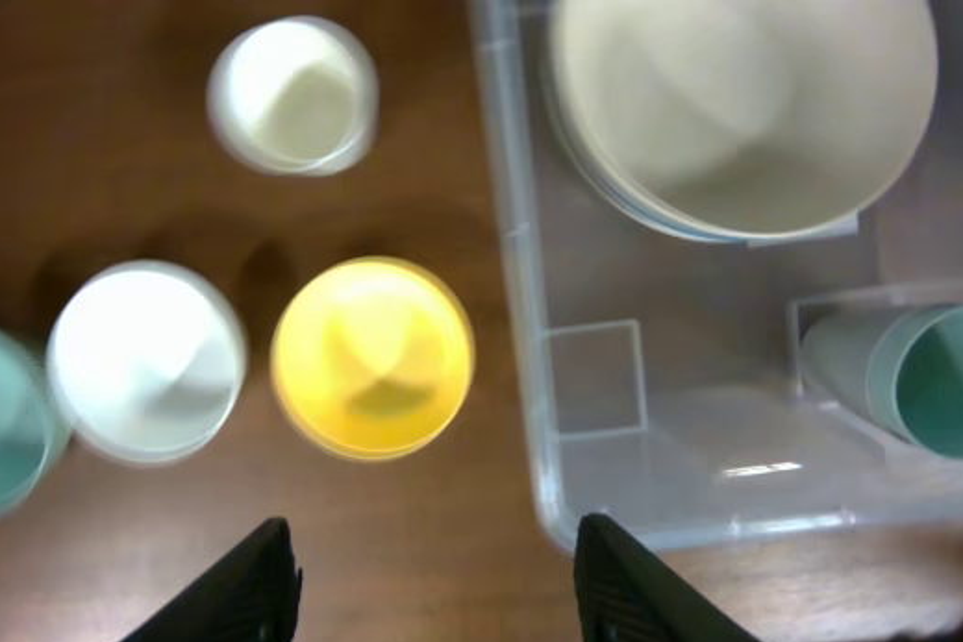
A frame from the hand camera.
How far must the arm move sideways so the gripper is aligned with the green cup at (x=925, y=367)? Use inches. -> Right 11.3 inches
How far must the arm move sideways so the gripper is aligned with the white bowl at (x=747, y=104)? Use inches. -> Right 7.7 inches
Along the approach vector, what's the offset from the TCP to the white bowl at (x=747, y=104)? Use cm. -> 34.0 centimeters
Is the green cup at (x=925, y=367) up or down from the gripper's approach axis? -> Down
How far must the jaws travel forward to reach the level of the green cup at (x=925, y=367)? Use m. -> 0.239 meters
